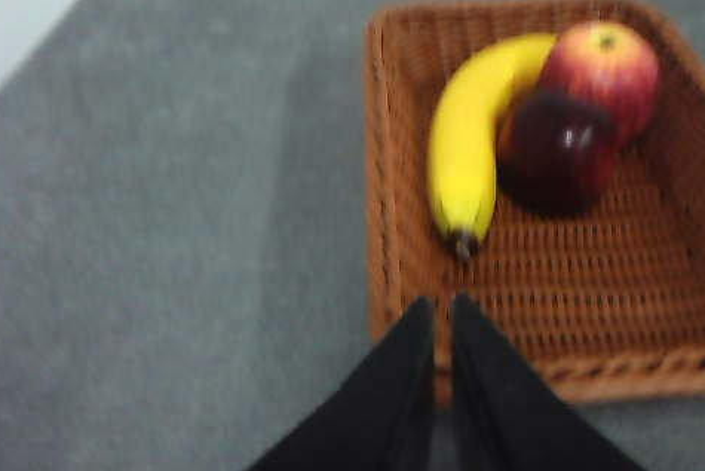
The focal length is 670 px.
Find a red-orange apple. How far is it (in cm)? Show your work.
Location: (606, 70)
Endpoints: (559, 37), (655, 109)
Size in pixels = √((655 − 559)² + (109 − 37)²) = 120 px
Real size ≈ 6.8 cm
Distance = focal length × real size ÷ size in pixels = 670 × 6.8 ÷ 120 = 38.0 cm
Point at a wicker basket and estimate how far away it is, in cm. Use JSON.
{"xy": [612, 244], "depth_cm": 35.1}
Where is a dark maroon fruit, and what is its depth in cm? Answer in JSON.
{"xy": [557, 153], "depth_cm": 33.4}
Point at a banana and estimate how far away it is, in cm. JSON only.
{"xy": [469, 137], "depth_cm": 35.5}
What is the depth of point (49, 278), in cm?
34.3
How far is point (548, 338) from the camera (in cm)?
30.7
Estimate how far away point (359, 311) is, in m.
0.328
